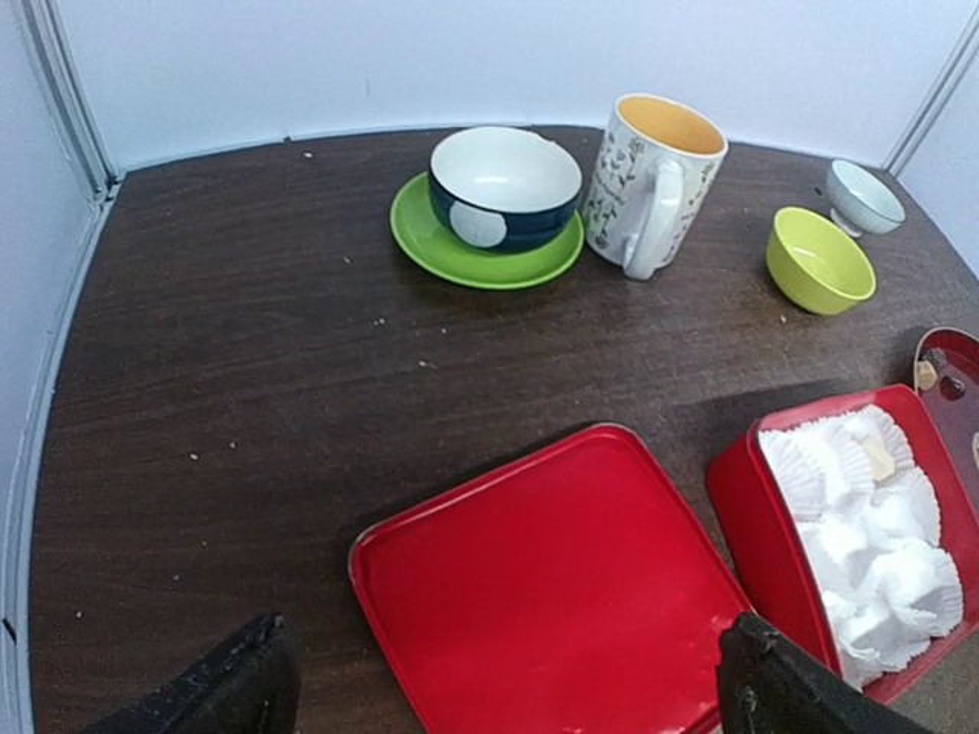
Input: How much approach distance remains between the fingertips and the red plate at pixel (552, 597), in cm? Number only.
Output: 12.5
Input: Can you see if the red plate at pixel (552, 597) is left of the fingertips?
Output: no
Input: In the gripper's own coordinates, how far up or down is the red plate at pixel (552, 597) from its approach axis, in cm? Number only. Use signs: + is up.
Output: -12.4
